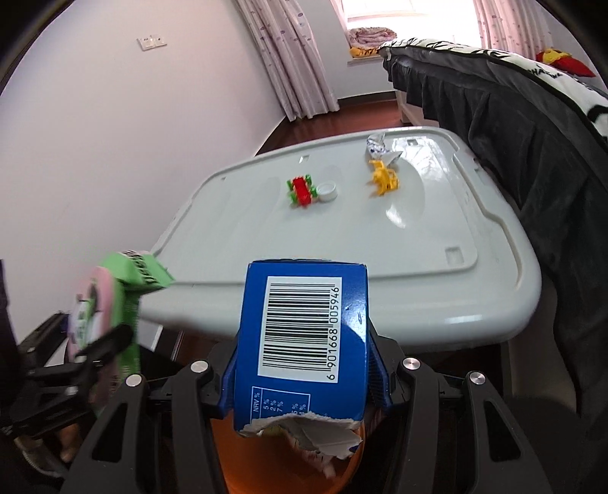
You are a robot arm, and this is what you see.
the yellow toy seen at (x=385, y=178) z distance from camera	12 inches
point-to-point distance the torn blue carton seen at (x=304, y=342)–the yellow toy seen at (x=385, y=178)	11 inches
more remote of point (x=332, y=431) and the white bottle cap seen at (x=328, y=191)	the white bottle cap seen at (x=328, y=191)
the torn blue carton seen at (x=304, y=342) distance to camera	3 inches
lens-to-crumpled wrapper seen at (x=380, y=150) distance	14 inches
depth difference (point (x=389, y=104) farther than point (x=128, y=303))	57 inches
